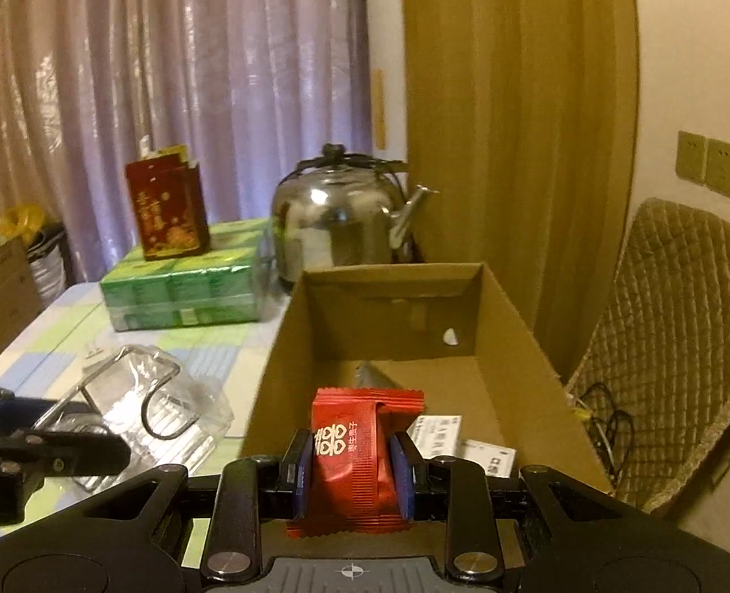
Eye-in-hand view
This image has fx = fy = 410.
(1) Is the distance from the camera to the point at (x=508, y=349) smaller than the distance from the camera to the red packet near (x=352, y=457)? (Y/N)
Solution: N
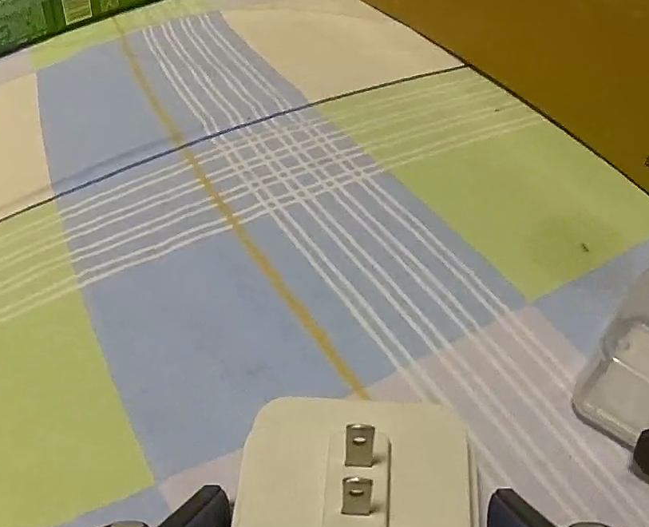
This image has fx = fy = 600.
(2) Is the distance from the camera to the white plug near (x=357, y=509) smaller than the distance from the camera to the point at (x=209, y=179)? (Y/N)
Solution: Y
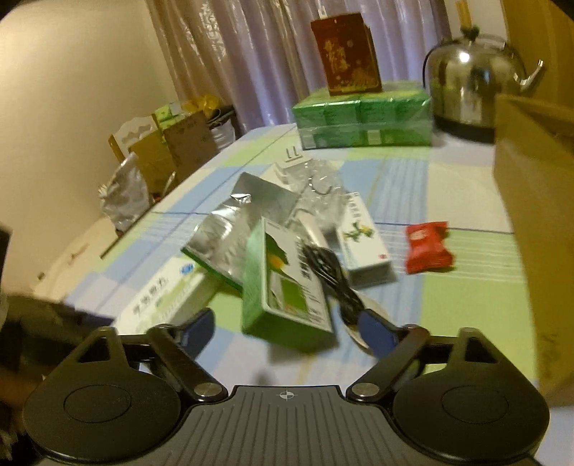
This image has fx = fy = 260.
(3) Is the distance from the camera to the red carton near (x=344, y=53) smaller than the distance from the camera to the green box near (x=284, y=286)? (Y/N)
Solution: N
